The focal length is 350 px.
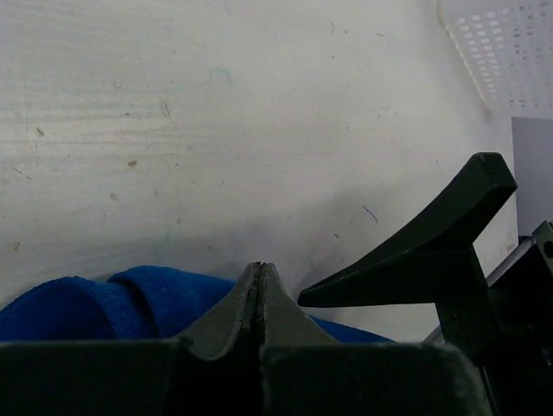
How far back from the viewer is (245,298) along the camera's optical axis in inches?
4.09

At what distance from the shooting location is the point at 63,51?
0.421ft

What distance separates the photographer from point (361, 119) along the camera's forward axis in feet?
0.851

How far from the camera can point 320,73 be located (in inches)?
8.96

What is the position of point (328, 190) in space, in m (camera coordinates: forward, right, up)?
(0.231, 0.034, 0.012)

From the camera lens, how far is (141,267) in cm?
13.2

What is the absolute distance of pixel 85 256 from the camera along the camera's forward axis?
5.19 inches

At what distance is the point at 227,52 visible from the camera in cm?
17.8

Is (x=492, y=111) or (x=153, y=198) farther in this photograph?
(x=492, y=111)

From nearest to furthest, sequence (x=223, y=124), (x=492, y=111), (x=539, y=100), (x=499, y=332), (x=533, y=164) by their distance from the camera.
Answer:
(x=499, y=332) → (x=223, y=124) → (x=539, y=100) → (x=492, y=111) → (x=533, y=164)

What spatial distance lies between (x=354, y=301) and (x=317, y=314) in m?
0.034

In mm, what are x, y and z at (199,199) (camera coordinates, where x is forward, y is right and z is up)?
(165, -36, 4)

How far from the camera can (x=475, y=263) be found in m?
0.165

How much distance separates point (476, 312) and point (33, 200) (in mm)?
189

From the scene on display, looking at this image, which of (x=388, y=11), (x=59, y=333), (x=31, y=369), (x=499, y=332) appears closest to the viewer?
(x=31, y=369)

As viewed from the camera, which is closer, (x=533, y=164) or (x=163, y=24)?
(x=163, y=24)

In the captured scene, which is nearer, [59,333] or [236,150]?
[59,333]

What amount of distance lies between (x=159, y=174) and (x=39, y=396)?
0.129 meters

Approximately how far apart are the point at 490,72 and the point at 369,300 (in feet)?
1.118

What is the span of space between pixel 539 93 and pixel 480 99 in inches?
2.90

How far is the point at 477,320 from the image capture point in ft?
0.521

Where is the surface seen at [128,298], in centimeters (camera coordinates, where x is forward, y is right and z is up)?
(11.6, -4.9, -3.0)

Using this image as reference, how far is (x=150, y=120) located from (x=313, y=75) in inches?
4.56
